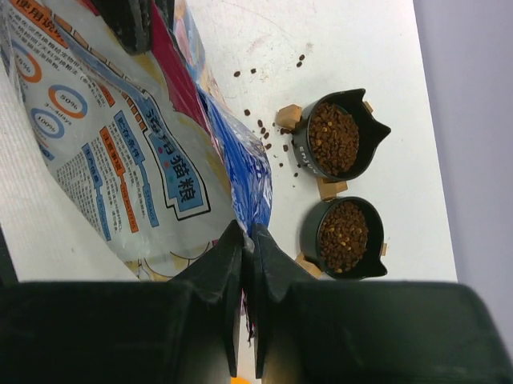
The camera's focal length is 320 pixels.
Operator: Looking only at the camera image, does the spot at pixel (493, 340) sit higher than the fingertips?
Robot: no
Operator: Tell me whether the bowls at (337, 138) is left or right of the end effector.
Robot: right
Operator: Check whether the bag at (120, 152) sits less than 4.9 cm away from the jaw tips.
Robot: no
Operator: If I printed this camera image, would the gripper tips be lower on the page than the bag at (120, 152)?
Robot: yes
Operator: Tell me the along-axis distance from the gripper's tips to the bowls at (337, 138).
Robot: 26.1 cm
